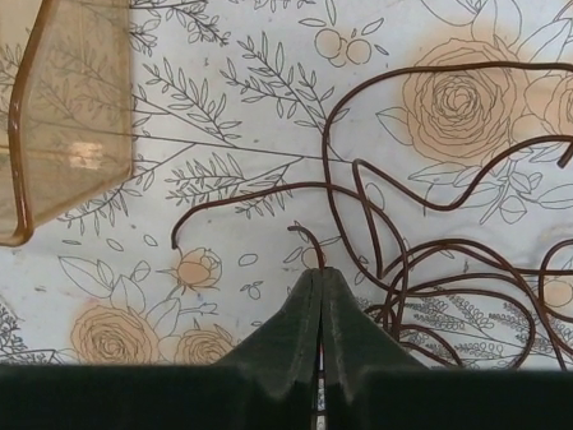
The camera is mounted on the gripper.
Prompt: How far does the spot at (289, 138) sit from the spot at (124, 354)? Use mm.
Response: 119

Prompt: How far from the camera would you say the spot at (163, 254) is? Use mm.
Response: 202

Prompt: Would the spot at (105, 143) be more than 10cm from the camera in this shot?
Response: Yes

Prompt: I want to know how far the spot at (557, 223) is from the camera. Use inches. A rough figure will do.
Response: 7

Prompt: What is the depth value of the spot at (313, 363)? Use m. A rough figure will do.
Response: 0.08

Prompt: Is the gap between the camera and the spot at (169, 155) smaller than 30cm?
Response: Yes

